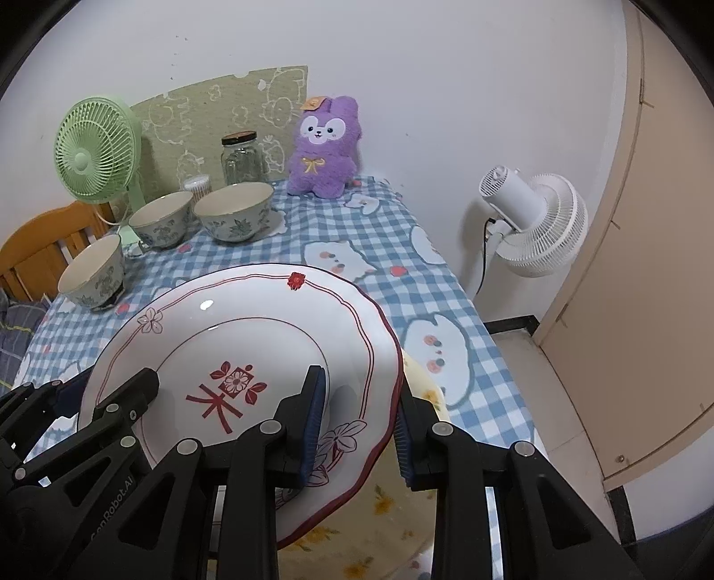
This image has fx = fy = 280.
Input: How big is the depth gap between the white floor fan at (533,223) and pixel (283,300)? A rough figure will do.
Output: approximately 37 cm
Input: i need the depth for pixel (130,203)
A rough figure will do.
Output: approximately 41 cm
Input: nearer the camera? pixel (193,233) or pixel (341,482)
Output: pixel (341,482)
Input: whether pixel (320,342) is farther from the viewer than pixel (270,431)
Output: yep
